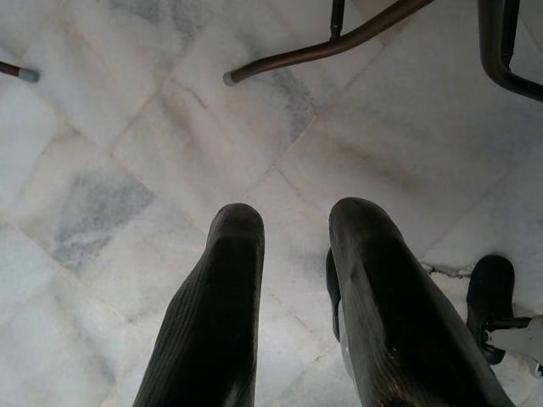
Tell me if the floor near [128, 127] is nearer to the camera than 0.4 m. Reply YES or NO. NO
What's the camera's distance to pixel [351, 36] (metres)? roughly 0.485 m
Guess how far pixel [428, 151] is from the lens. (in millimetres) roughly 622 mm
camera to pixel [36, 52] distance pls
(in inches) roughly 27.1 in
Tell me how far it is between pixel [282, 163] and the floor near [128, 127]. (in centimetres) roughly 31.1 cm
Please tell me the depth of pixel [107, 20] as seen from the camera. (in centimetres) roughly 67.5 cm
